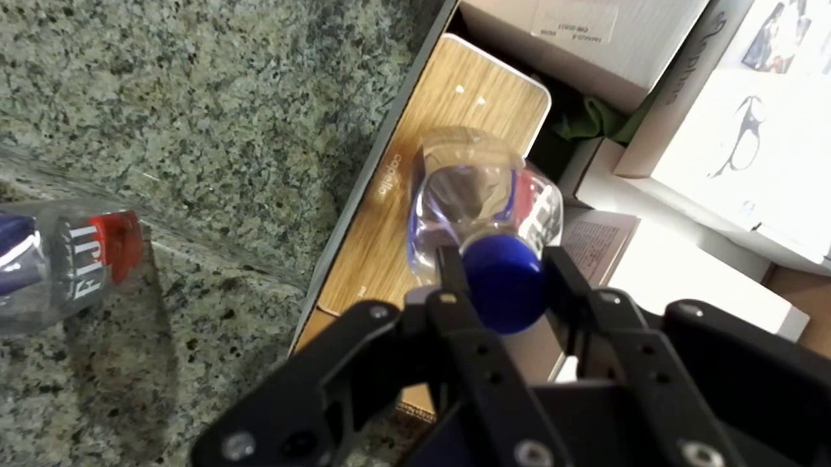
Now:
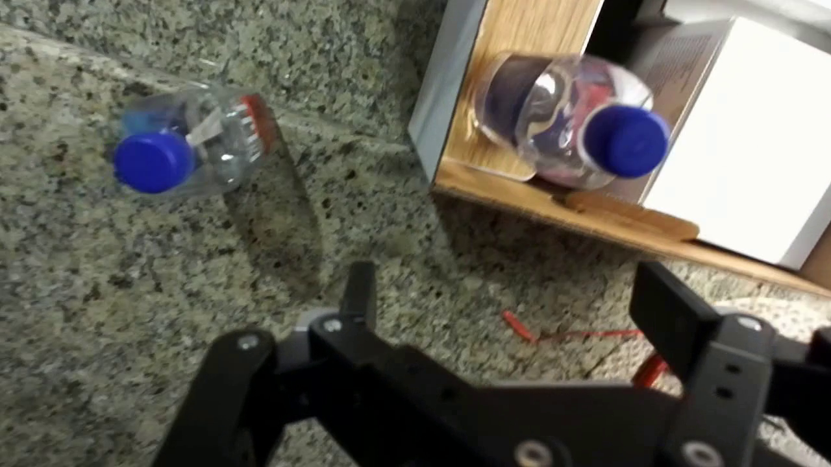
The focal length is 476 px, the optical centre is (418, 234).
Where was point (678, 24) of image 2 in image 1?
[590, 210]
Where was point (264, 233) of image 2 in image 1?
[106, 372]
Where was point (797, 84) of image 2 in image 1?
[704, 292]
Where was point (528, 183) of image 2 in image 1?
hidden
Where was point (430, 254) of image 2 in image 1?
hidden
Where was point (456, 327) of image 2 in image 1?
out of view
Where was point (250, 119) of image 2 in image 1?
[97, 244]
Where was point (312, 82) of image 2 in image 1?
[220, 201]
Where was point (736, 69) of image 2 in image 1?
[643, 268]
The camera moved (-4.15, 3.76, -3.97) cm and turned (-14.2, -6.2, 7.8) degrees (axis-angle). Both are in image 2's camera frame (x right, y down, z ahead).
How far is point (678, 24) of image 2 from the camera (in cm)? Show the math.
Same point in image 1: (590, 210)
Lens distortion: small
Corrected for the turn = (590, 210) rotated by (14.2, 6.2, -7.8) degrees = (648, 54)
Disparity in x = 648 - 678 = -30 px
Pixels from centre = 648 - 418 = 230 px
Depth = (focal length * move right - pixels from centre * move ahead) / disparity = (476 * (-4.15) - 230 * (-3.97)) / (-30) = (-1975.4 - (-913.1)) / (-30) = -1062.3 / (-30) = 35.4 cm
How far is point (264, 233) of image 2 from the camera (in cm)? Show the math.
Same point in image 1: (106, 372)
Lens distortion: small
Corrected for the turn = (106, 372) rotated by (14.2, 6.2, -7.8) degrees = (199, 279)
Disparity in x = 199 - 264 = -65 px
Pixels from centre = 199 - 418 = -219 px
Depth = (focal length * move right - pixels from centre * move ahead) / disparity = (476 * (-4.15) - (-219) * (-3.97)) / (-65) = (-1975.4 - 869.43) / (-65) = -2844.83 / (-65) = 43.8 cm
